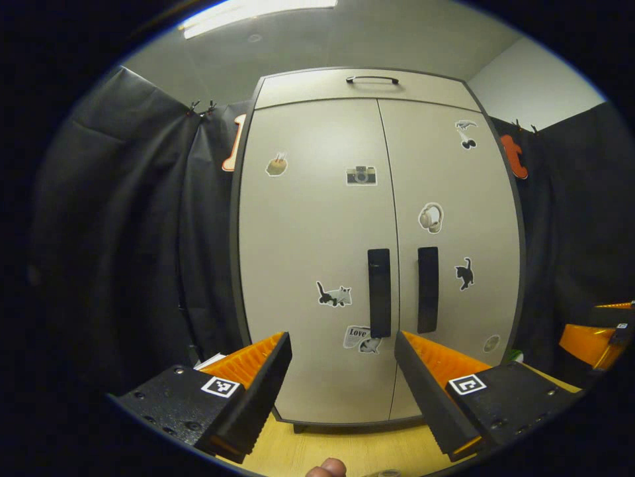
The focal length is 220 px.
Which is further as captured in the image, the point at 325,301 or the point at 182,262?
the point at 182,262

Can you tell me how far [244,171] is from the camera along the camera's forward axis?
1.055 ft

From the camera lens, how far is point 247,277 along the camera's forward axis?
1.004 feet

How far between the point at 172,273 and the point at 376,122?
0.768 m

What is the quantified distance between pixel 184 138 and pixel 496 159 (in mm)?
1028

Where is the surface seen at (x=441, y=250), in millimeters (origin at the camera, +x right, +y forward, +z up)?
(187, 280, -21)

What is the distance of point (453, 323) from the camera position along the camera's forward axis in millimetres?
265

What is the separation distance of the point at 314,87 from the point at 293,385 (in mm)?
644

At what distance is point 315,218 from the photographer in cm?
30.5

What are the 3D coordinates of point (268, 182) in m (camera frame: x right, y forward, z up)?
(-0.078, 0.316, 0.099)

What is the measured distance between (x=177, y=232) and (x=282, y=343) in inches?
27.97

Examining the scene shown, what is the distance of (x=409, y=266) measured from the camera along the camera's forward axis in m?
0.284

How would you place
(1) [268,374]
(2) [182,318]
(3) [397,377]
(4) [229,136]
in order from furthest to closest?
(4) [229,136] > (2) [182,318] > (3) [397,377] > (1) [268,374]

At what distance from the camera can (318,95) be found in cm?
32.4

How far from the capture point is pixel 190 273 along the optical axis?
2.120 feet

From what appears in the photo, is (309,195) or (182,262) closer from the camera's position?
(309,195)

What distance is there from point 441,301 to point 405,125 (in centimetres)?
34.5

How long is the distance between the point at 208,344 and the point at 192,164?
30.66 inches

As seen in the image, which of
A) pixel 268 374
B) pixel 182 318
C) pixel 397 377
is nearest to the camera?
pixel 268 374

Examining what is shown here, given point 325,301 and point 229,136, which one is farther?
point 229,136

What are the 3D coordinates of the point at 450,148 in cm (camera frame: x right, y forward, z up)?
(23.2, 29.2, 18.7)

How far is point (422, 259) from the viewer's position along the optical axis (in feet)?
0.869

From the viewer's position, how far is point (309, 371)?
289 millimetres
